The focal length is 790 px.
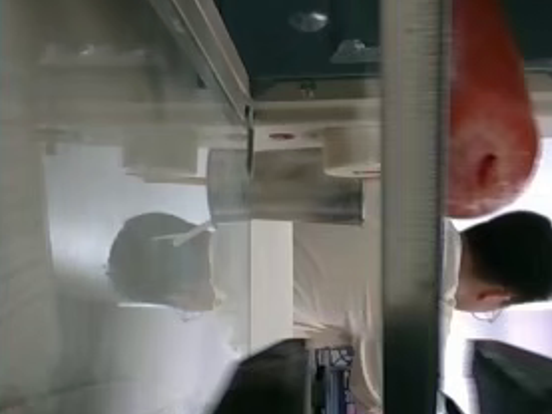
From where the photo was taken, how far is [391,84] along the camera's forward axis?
0.081m

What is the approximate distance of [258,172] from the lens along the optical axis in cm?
38.6

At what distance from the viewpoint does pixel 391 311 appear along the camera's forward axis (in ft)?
0.281

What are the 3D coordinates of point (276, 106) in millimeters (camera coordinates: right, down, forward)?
(1, -44, 361)

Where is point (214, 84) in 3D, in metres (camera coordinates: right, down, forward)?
(-0.022, -0.045, 0.303)

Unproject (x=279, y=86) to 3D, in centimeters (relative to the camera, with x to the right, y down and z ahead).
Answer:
(0.2, -5.1, 35.2)

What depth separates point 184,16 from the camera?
0.855 feet

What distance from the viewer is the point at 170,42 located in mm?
248

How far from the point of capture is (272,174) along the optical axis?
1.285 ft

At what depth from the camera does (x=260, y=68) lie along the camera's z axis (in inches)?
13.51

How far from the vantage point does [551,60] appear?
344mm

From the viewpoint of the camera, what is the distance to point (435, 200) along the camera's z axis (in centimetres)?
7.9
